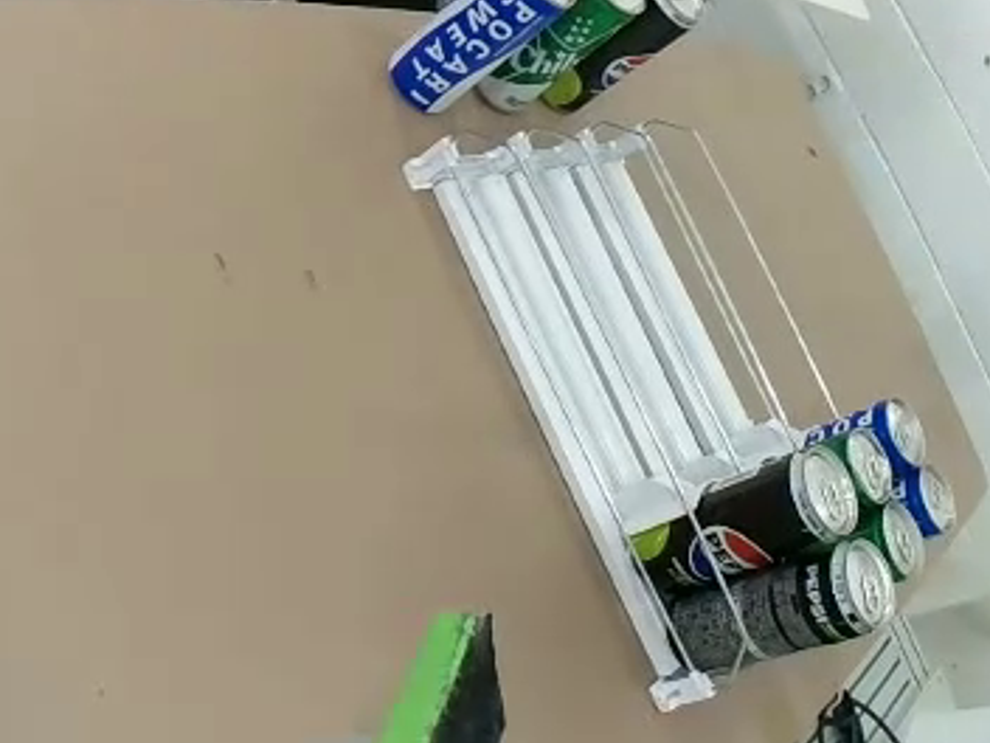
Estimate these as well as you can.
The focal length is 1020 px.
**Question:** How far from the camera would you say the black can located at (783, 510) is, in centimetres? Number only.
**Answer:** 54.6

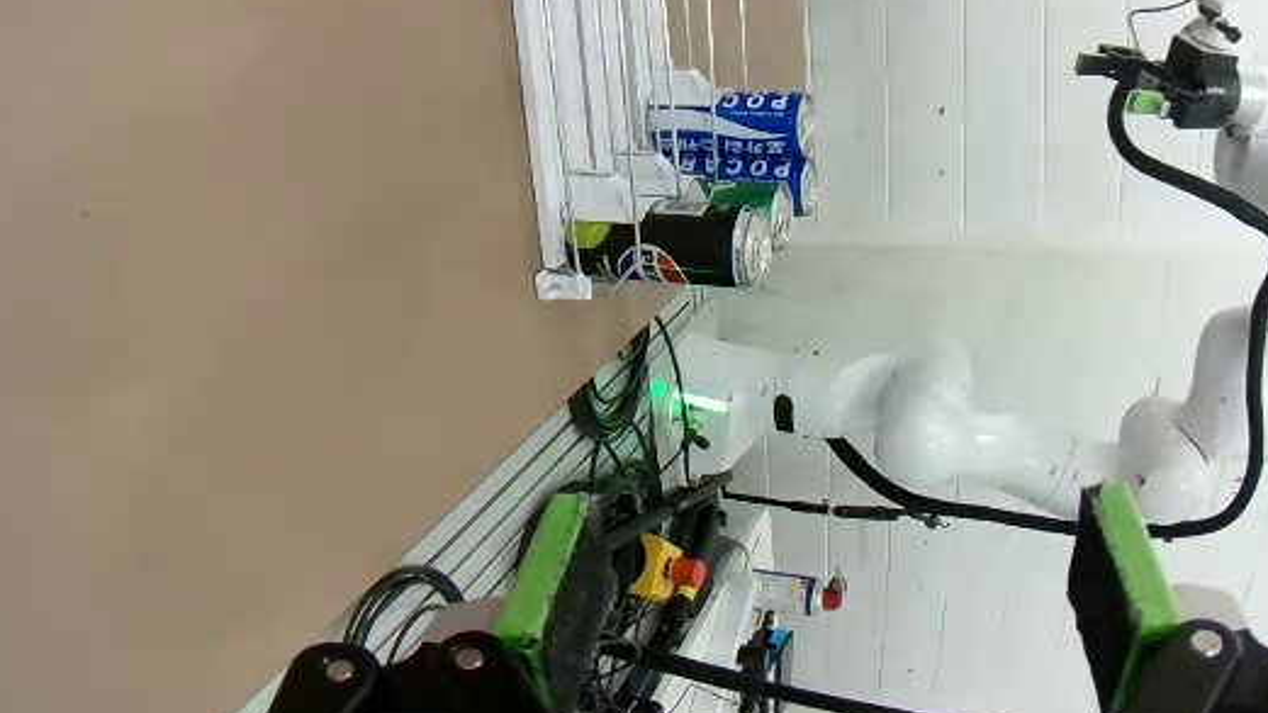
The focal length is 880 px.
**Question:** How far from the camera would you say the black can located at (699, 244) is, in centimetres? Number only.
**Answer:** 56.4

